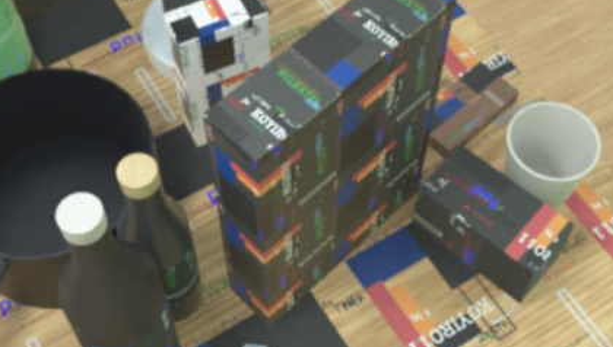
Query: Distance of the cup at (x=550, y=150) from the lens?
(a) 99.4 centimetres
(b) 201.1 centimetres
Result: a
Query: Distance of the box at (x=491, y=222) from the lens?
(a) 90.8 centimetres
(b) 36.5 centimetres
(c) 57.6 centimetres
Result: a
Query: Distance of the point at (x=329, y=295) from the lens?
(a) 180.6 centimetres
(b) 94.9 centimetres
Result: b
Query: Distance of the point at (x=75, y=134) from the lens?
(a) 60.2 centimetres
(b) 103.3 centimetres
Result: b
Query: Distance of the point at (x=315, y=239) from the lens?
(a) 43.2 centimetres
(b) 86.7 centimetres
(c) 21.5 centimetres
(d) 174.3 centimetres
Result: b
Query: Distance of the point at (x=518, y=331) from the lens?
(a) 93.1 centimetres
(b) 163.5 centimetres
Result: a
